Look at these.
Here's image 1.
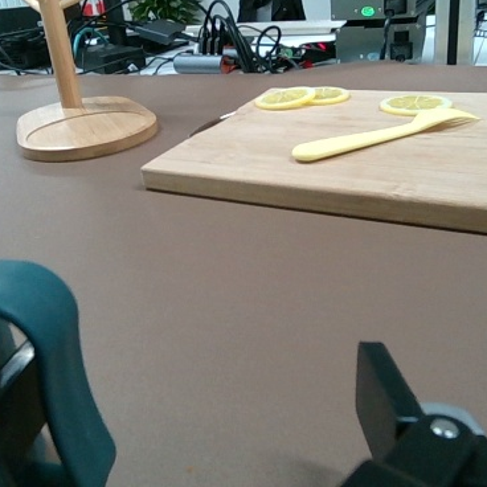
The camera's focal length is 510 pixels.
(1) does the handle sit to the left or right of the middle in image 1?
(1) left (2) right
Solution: (1)
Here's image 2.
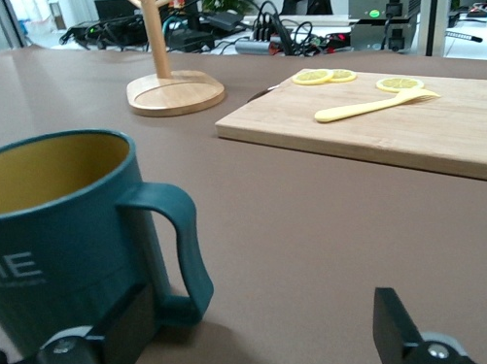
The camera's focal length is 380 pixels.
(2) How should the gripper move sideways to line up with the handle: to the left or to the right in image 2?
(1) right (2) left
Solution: (1)
